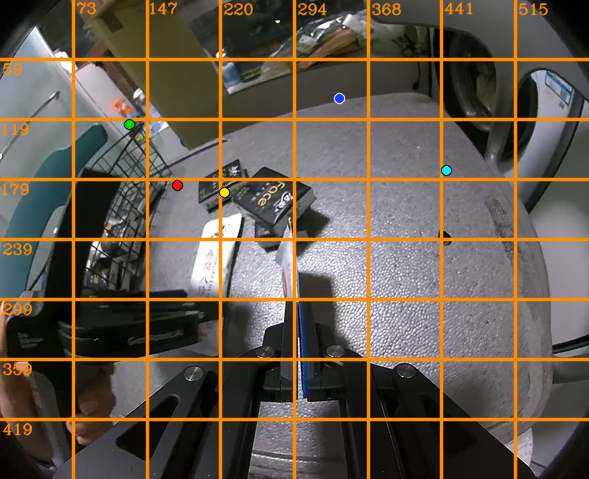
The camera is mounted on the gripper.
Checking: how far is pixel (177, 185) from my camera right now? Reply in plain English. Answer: I'd estimate 32.2cm.
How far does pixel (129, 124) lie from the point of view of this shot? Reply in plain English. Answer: Looks like 76.7cm.
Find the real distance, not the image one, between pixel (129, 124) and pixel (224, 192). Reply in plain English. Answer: Estimated: 104.0cm.
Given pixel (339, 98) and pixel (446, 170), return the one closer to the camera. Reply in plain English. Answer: Pixel (446, 170), it seems.
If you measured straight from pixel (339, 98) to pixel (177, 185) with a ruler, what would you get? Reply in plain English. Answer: The distance is about 67.3cm.
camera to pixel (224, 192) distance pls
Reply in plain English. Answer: It's roughly 24.1cm from the lens.
